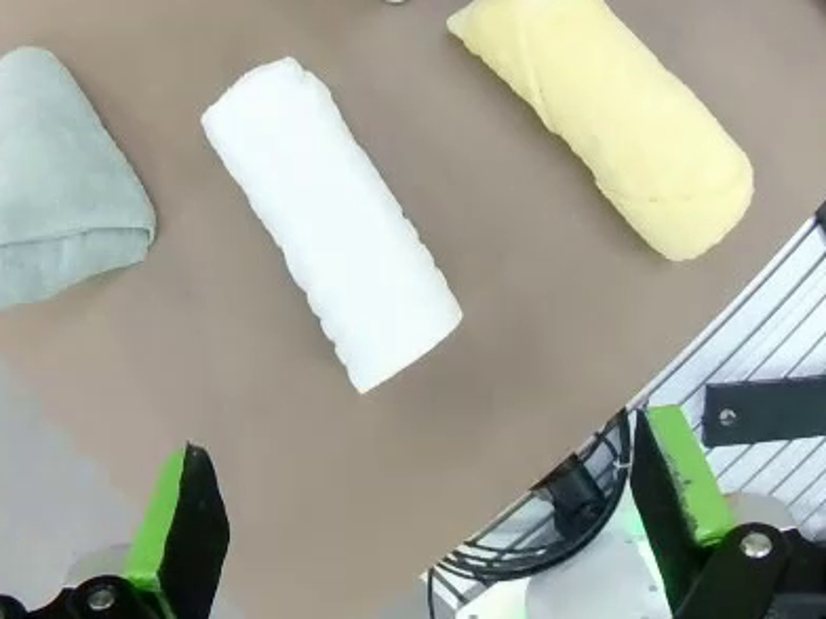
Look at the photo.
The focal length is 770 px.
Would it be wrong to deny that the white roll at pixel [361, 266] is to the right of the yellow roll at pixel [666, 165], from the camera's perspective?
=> no
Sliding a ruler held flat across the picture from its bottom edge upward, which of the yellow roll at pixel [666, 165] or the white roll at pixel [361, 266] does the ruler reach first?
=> the white roll
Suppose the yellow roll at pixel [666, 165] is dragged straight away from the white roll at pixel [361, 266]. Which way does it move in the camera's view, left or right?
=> right
